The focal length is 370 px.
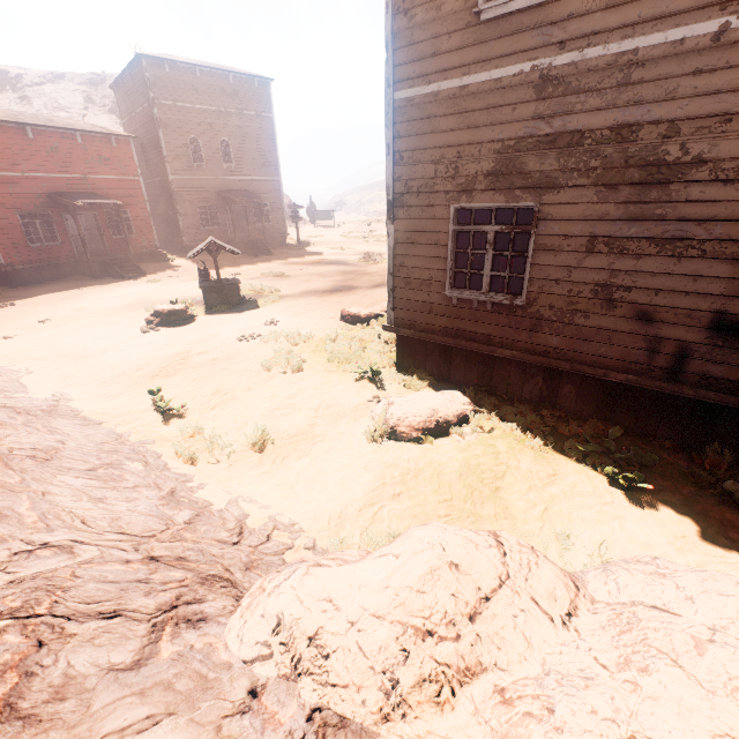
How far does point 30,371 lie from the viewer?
8266 millimetres

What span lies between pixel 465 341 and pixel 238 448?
14.3ft

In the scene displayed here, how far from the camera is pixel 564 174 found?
5.12m

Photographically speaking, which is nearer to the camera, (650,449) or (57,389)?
(650,449)

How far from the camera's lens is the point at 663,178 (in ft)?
14.8

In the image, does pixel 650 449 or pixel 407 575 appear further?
pixel 650 449

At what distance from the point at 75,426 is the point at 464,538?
6.02 metres

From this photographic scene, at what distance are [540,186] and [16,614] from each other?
6.57m

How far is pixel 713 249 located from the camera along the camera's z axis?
447 centimetres

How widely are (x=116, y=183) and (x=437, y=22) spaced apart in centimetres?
2268

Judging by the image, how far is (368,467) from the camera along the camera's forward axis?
531 centimetres

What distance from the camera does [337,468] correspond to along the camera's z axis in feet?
17.3

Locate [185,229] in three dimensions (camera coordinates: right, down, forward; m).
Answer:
(-12.42, -9.46, 24.92)

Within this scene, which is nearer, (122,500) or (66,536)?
(66,536)

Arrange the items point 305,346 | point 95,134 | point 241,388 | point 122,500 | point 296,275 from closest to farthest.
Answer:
point 122,500
point 241,388
point 305,346
point 296,275
point 95,134

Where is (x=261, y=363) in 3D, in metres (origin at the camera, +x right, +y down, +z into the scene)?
(-2.50, -0.15, 8.56)

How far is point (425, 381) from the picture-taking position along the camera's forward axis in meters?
7.45

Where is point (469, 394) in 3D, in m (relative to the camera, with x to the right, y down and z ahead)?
(1.86, 0.46, 6.86)

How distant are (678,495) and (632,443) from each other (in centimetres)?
107

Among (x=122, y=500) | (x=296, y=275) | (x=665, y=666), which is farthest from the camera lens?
(x=296, y=275)

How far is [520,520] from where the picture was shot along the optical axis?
434 centimetres

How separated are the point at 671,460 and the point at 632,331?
190 cm

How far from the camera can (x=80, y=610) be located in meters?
1.66
